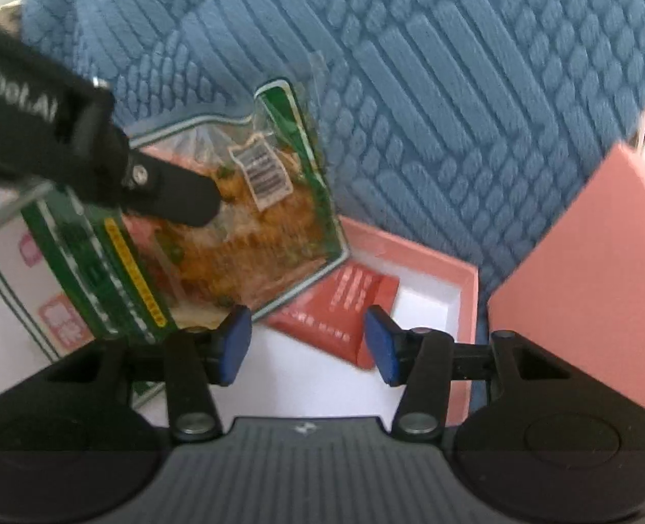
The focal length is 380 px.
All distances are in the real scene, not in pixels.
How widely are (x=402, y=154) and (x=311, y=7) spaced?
88 mm

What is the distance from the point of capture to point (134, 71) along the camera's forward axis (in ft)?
0.609

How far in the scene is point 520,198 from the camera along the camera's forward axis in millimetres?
192

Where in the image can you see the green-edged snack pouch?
[246,214]

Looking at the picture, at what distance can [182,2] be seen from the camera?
6.00 inches

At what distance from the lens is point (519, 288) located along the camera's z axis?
20.2cm

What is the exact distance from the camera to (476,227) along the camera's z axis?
20.8 cm

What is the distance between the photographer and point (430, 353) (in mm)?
87

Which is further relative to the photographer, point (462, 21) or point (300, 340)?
point (300, 340)

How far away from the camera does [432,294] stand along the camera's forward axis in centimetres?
20.6

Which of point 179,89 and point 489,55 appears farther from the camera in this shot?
point 179,89

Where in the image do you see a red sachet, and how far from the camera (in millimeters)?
[343,311], 179 millimeters

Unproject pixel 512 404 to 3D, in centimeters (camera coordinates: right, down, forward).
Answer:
(3.5, 2.7, 6.1)

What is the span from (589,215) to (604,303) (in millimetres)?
47

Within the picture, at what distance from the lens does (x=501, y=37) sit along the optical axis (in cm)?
13.3

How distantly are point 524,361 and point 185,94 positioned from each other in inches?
8.14

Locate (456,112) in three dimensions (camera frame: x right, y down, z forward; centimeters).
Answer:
(6.6, -7.1, 16.6)

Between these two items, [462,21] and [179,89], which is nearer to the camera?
[462,21]

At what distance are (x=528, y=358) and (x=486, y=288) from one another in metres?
0.148
